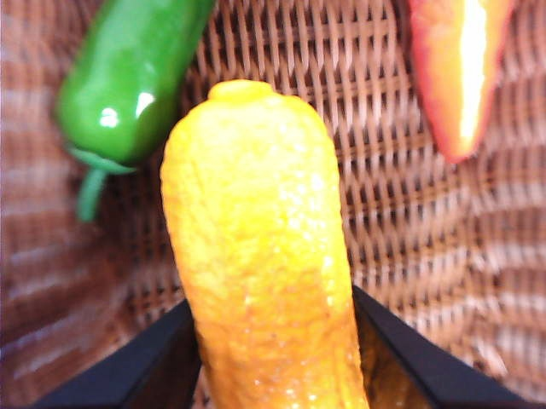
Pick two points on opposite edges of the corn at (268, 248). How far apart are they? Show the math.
Actual size ≈ 4.1 cm
Opposite edges: (176, 260), (343, 239)
Size in the image = √((343 - 176)² + (260 - 239)²) = 168 px
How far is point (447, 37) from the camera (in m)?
0.12
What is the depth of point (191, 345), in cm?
10.3
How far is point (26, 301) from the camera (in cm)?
10.3
